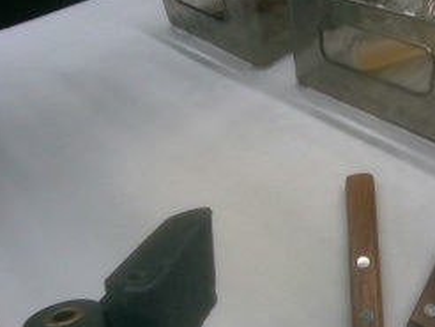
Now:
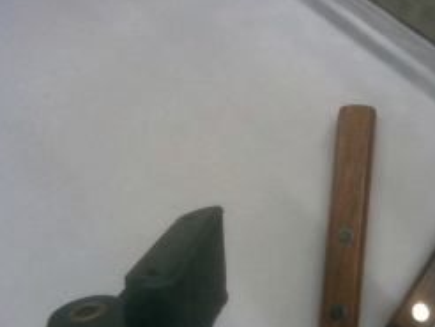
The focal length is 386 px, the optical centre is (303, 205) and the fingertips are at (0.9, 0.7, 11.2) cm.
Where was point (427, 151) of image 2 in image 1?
[416, 201]
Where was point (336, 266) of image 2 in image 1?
[359, 284]
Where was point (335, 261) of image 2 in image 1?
[357, 282]
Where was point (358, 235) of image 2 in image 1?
[373, 262]
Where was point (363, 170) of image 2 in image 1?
[370, 216]
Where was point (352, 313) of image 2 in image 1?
[377, 317]
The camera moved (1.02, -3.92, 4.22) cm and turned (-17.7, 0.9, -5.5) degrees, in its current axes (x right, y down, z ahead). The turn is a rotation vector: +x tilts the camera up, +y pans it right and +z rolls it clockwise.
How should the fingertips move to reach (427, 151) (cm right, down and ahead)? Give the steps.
Same point in image 1: (416, 201)
Lens distortion: small
With the camera's turn undone = (416, 201) rotated by (17.7, -0.9, 5.5) degrees = (420, 89)
Shift in y = 89 - 151 = -62 px
Pixels from centre = 89 - 205 = -116 px
Depth = (focal length * move down - pixels from centre * move ahead) / shift = (386 * (-3.92) - (-116) * 4.22) / (-62) = (-1513.12 - (-489.52)) / (-62) = -1023.6 / (-62) = 16.5 cm
Right of the camera = (x - centre x) * depth / focal length = (427 - 303) * 16.5 / 386 = 5.3 cm
Down from the camera = (y - centre y) * depth / focal length = (151 - 205) * 16.5 / 386 = -2.3 cm
Offset = (right, down, depth) - fingertips = (5.3, -2.3, 16.5) - (0.9, 0.7, 11.2) = (4.4, -3.0, 5.3) cm
Is that point where the fingertips would close? no
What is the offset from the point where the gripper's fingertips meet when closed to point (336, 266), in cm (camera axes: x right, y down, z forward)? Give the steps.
Same point in image 1: (359, 284)
Lens distortion: small
With the camera's turn undone = (359, 284) rotated by (17.7, -0.9, 5.5) degrees = (350, 168)
Shift in y = 168 - 266 = -98 px
Pixels from centre = 168 - 205 = -37 px
Depth = (focal length * move down - pixels from centre * move ahead) / shift = (386 * (-3.92) - (-37) * 4.22) / (-98) = (-1513.12 - (-156.14)) / (-98) = -1356.98 / (-98) = 13.8 cm
Right of the camera = (x - centre x) * depth / focal length = (336 - 303) * 13.8 / 386 = 1.2 cm
Down from the camera = (y - centre y) * depth / focal length = (266 - 205) * 13.8 / 386 = 2.2 cm
Offset = (right, down, depth) - fingertips = (1.2, 2.2, 13.8) - (0.9, 0.7, 11.2) = (0.3, 1.5, 2.6) cm
Is that point where the fingertips would close? no
